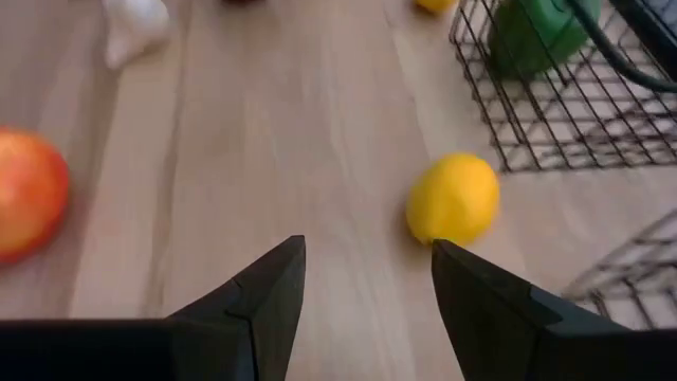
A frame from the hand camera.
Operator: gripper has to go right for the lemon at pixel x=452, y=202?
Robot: yes
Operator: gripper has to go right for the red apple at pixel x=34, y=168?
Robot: no
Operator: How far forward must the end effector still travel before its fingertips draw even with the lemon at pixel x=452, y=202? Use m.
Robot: about 0.088 meters
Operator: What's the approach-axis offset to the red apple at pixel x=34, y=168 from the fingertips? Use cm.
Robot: about 7.1 centimeters
